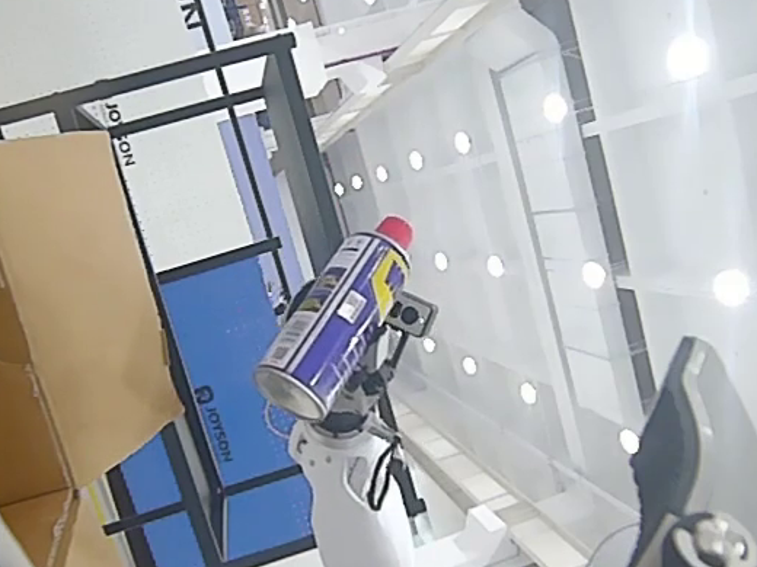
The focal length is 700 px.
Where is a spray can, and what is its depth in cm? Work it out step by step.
Position in the image: (328, 327)
Endpoints: (304, 291), (375, 333)
Span in pixels = sqrt((375 - 304)^2 + (333 - 291)^2) = 82 px
Physical span: about 6.8 cm
Depth = focal length * physical span / span in pixels = 700 * 6.8 / 82 = 58.0 cm
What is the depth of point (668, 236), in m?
5.727
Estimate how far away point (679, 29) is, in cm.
511.8
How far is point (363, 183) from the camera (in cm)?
888.8
